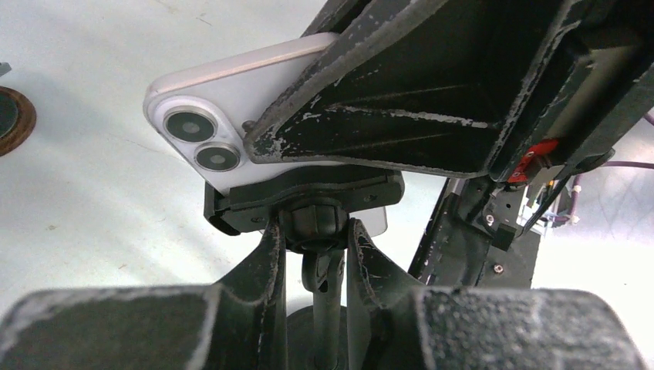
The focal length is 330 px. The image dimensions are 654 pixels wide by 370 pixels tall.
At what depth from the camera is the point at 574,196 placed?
424 millimetres

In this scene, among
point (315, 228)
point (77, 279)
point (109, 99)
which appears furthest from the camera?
point (109, 99)

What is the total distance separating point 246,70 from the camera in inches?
3.59

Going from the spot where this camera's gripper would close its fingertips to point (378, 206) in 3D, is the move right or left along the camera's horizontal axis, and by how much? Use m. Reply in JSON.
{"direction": "right", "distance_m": 0.023}

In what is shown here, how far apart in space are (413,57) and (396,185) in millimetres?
54

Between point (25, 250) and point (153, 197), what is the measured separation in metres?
0.11

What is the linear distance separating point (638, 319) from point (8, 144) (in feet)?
2.30

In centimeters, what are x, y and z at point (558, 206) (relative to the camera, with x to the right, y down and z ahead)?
(29.2, 2.7, 41.8)

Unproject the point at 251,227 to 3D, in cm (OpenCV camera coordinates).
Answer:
(-3.4, 1.8, 14.3)

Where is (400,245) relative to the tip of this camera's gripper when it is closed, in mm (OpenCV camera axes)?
(81, 48, 214)

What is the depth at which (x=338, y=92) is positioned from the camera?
0.09 m

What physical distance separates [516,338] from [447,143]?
8.1cm

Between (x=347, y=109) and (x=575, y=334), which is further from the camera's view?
(x=347, y=109)

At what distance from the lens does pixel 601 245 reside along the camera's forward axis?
40.7cm

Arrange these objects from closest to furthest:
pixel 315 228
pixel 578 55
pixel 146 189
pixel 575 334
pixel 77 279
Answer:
pixel 575 334 < pixel 578 55 < pixel 315 228 < pixel 77 279 < pixel 146 189

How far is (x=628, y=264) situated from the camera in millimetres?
402

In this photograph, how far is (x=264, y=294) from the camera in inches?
2.73

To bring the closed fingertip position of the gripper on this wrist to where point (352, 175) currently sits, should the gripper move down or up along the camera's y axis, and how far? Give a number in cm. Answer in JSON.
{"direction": "up", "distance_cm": 2.2}

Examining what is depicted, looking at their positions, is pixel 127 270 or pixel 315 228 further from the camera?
pixel 127 270

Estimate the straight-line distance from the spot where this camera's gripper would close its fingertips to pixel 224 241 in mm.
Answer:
213

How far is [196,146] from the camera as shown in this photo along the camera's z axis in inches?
4.31

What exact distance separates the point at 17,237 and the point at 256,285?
0.35 metres

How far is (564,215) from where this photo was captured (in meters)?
0.41

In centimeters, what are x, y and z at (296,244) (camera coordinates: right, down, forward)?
(-1.1, 1.9, 10.9)

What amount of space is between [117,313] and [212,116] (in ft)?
0.25

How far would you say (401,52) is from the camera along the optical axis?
82 millimetres
